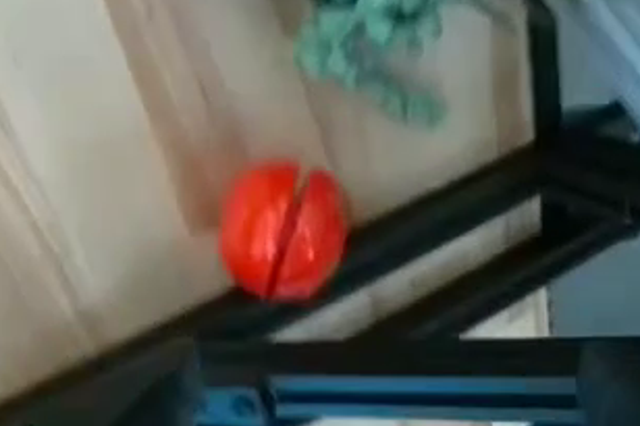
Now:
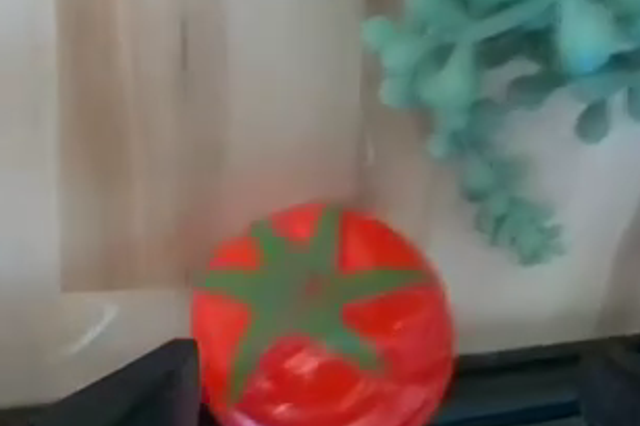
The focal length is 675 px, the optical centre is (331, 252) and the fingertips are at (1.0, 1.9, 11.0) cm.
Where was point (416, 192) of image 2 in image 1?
[350, 114]
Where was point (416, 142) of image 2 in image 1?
[338, 88]
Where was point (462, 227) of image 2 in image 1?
[385, 122]
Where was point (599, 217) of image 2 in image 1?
[467, 80]
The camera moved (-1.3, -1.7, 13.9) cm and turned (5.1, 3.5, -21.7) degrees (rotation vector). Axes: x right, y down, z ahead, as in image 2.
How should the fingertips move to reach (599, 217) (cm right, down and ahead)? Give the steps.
Match in image 1: (467, 80)
Lens distortion: small
With the camera's turn undone = (467, 80) rotated by (-5.1, -3.5, 21.7) degrees = (465, 196)
Shift in x = 465 − 599 = -134 px
Pixels from centre = 465 − 331 = 134 px
Depth = (focal length × move right − pixels from centre × move ahead) / shift = (675 × (-1.3) − 134 × 13.9) / (-134) = (-877.5 − 1862.6) / (-134) = -2740.1 / (-134) = 20.4 cm
Right of the camera = (x − centre x) × depth / focal length = (599 − 331) × 20.4 / 675 = 8.1 cm
Down from the camera = (y − centre y) × depth / focal length = (217 − 252) × 20.4 / 675 = -1.1 cm
From the fingertips = (right, down, depth) − fingertips = (8.1, -1.1, 20.4) − (1.0, 1.9, 11.0) = (7.1, -3.0, 9.4) cm
Between the fingers? no
